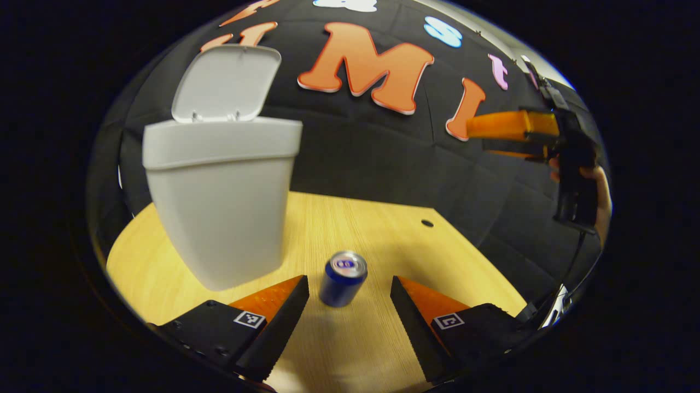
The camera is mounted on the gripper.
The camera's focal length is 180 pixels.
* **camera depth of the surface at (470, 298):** 322 mm
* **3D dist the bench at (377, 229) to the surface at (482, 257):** 472 mm
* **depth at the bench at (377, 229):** 554 mm
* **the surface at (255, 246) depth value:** 249 mm
